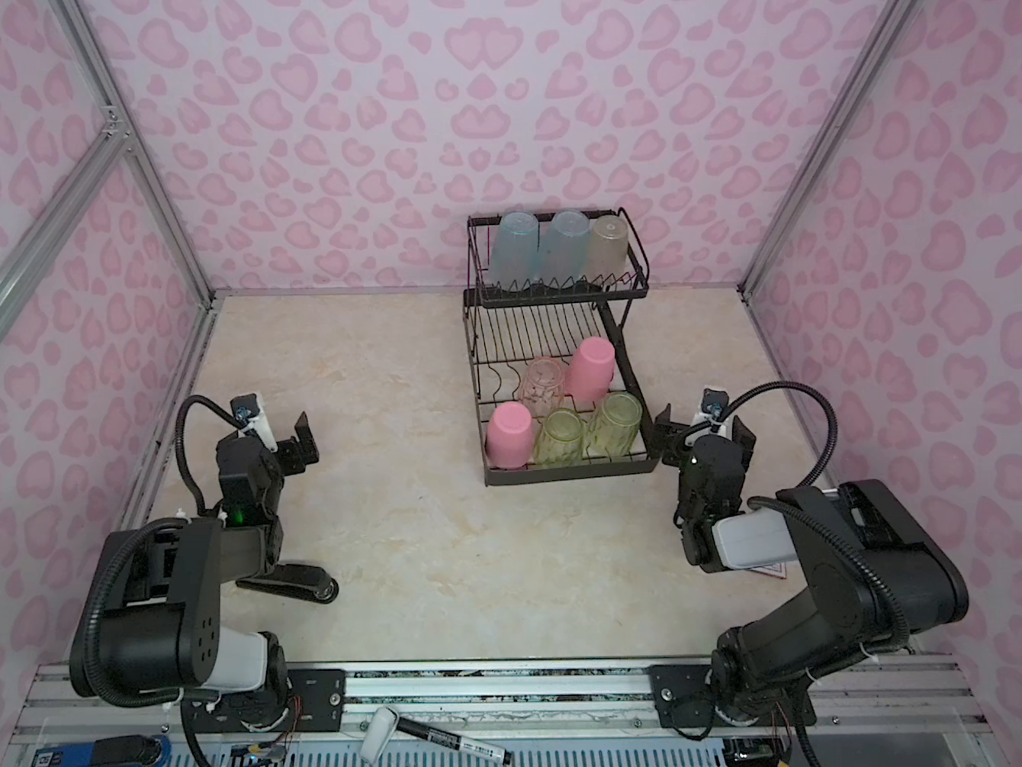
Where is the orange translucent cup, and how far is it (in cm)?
(544, 378), 101.7 cm
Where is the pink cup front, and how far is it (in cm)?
(511, 426), 87.6 cm
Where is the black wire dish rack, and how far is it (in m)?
(558, 375), 1.039 m
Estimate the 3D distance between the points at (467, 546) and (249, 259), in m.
0.73
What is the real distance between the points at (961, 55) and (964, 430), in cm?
49.8
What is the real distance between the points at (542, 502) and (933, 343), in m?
0.61
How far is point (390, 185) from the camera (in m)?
1.08
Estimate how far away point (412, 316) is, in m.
1.19
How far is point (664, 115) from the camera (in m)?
0.98
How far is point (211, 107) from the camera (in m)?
0.95
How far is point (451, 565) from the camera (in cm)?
86.3
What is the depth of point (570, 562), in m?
0.87
